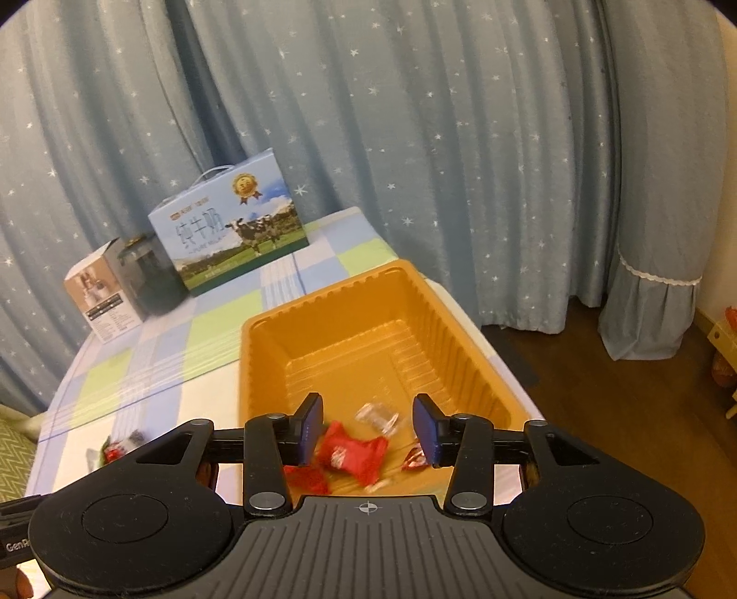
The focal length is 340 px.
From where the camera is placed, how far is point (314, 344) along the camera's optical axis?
42.7 centimetres

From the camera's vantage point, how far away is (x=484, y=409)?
258mm

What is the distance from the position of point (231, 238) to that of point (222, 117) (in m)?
0.348

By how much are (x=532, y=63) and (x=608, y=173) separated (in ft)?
1.594

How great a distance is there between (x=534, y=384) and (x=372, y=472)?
3.537ft

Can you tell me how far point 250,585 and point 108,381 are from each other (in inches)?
26.87

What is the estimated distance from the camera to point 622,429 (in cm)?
89.7

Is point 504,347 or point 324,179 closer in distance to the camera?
point 324,179

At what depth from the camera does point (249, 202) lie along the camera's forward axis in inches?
23.91

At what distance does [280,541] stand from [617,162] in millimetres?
1372

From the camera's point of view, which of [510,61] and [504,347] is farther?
[504,347]

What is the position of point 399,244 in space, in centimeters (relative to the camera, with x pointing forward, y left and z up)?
(98.0, -9.0, 21.3)

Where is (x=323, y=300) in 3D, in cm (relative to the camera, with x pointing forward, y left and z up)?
(41.1, 5.3, 2.2)

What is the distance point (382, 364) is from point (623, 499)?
0.340 metres

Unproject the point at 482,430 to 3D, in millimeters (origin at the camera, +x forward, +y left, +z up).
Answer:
(86, -31, -30)

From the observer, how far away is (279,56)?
0.617 metres

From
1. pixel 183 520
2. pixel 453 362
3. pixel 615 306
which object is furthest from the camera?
pixel 615 306

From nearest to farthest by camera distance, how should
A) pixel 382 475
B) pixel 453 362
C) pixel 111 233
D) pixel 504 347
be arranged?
pixel 382 475, pixel 453 362, pixel 111 233, pixel 504 347

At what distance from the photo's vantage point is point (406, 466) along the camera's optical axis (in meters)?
0.271

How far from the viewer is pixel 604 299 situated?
128.8 centimetres

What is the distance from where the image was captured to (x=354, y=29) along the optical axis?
1.984 ft

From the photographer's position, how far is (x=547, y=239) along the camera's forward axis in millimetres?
1039

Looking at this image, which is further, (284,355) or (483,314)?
(483,314)
